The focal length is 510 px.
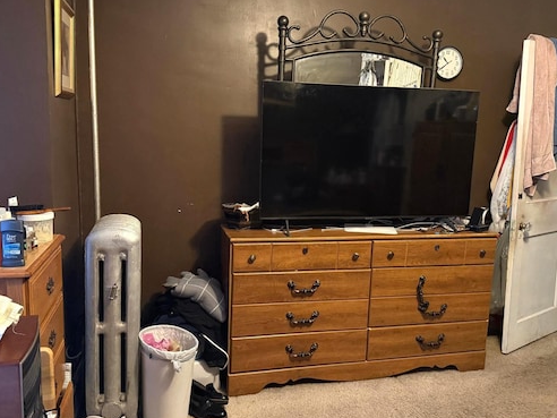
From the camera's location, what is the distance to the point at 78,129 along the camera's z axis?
2717mm

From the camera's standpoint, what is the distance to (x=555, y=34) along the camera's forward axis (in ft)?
11.1

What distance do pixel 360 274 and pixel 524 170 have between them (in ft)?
4.12

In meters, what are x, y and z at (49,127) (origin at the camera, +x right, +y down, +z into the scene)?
(-0.94, -0.33, 2.11)

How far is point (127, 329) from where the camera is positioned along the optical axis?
90.7 inches

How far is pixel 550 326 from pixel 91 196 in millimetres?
3125

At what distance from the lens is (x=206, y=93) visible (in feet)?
9.51

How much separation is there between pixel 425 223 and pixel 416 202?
0.19 meters

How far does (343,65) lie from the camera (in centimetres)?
300

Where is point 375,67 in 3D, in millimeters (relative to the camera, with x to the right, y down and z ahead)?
(578, -846, 3042)

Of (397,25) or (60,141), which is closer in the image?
(60,141)

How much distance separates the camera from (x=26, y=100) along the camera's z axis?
80.9 inches

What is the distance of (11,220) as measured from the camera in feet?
5.27

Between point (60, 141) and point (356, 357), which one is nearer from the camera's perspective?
point (60, 141)

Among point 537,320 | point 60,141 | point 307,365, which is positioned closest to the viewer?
point 60,141

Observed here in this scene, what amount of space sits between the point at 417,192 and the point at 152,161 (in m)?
1.50

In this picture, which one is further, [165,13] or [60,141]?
[165,13]

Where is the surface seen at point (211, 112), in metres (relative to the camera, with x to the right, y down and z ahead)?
(-0.38, -0.55, 2.92)

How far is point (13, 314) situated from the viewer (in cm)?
135

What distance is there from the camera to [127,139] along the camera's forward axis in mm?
2825

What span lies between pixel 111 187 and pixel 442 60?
6.97 feet

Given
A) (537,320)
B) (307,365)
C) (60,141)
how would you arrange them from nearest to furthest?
(60,141) < (307,365) < (537,320)

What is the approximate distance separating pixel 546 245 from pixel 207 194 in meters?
2.25
